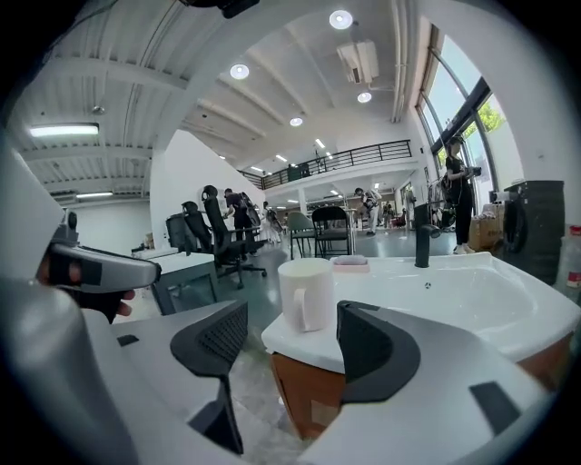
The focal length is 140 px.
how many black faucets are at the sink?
just one
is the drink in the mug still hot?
Can't tell from a photo whether there's a drink in it or how warm it'd be.
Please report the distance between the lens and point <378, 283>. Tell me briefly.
28.7 centimetres or so.
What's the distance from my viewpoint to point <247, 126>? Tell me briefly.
Close to 521.5 centimetres.
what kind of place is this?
It's a big open indoor workspace with a high white ceiling, tall windows and a railed upper level.
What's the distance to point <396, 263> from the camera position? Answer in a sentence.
Point <396, 263> sits about 36.6 centimetres away.
